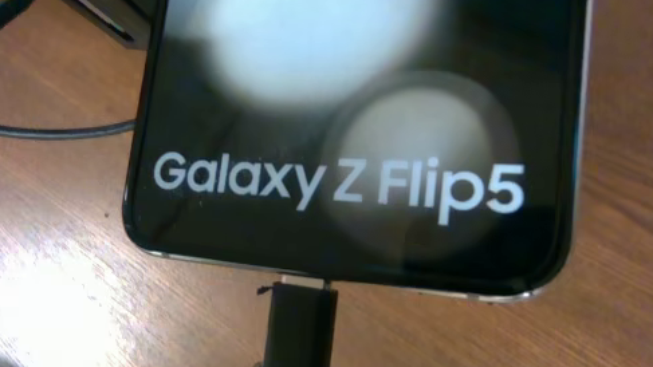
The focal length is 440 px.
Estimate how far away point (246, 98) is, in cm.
7.5
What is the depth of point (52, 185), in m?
0.349
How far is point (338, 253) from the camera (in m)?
0.066
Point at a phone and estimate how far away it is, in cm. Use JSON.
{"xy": [355, 153], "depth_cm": 6.7}
